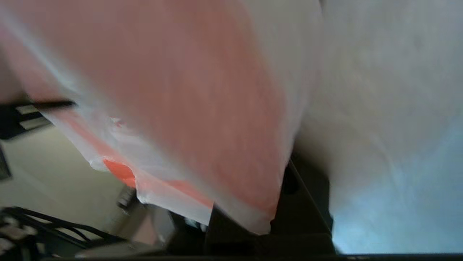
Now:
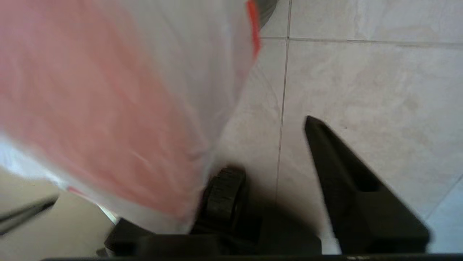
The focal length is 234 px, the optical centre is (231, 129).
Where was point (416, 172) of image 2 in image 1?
[420, 110]
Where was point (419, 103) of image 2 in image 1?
[426, 40]
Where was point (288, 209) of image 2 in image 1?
[301, 152]
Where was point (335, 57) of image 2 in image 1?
out of view
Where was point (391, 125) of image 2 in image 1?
[399, 63]
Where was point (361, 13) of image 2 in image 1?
out of view
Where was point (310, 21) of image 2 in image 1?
out of view
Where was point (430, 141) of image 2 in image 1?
[435, 77]
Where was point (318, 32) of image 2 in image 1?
out of view
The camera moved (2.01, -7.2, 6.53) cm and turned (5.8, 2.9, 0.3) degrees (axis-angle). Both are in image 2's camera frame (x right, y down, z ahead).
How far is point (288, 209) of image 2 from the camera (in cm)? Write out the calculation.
Same point in image 1: (301, 152)
Lens distortion: small
Without the rotation = (301, 152) rotated by (-5.8, -2.9, -0.3) degrees = (289, 175)
Shift in y = 175 − 209 = -34 px
Pixels from centre = 175 − 129 = 46 px
Depth = (focal length × move down − pixels from centre × move ahead) / shift = (234 × (-7.2) − 46 × 6.53) / (-34) = (-1684.8 − 300.38) / (-34) = -1985.18 / (-34) = 58.4 cm
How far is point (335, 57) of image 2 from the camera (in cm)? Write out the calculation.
Same point in image 1: out of view, so can't triangulate
Estimated depth ≈ 35.8 cm
